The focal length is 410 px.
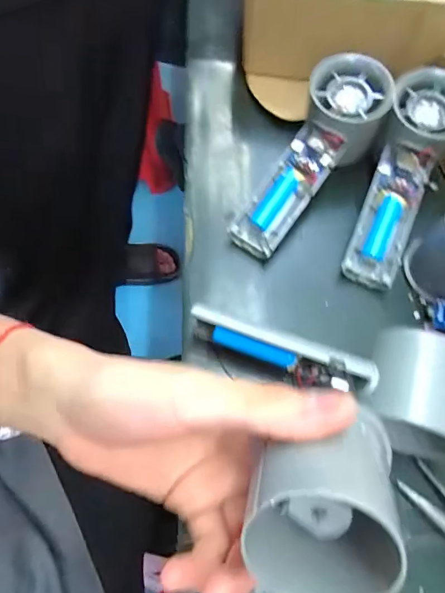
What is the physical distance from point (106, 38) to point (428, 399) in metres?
0.360

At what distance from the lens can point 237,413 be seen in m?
0.149

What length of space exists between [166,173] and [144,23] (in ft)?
2.672

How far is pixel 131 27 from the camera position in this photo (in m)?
0.331

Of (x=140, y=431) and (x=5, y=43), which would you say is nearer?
(x=140, y=431)

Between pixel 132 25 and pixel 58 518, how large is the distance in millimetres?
401

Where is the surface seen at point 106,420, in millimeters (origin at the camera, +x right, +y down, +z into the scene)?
(-46, 49, 163)

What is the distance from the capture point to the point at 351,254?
28.1 cm

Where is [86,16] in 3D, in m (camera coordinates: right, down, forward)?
(-0.101, -0.209, 0.308)

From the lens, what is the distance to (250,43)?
0.388 meters

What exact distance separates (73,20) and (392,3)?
0.241 m

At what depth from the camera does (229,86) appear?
1.190 ft

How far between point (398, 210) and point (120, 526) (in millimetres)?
386

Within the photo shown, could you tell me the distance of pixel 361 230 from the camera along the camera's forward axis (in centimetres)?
28.6

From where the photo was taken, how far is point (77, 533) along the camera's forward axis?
332 mm

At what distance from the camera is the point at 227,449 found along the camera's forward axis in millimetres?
191

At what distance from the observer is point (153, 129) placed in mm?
999

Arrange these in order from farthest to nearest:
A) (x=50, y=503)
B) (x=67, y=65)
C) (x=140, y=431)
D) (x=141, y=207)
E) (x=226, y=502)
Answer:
(x=141, y=207) > (x=67, y=65) > (x=50, y=503) > (x=226, y=502) > (x=140, y=431)

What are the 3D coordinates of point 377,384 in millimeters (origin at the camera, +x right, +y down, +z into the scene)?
(81, 46, 215)

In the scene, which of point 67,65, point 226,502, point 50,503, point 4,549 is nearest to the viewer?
point 226,502

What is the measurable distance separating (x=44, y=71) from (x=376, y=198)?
326mm

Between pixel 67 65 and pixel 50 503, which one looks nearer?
pixel 50 503

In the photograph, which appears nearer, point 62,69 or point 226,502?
point 226,502
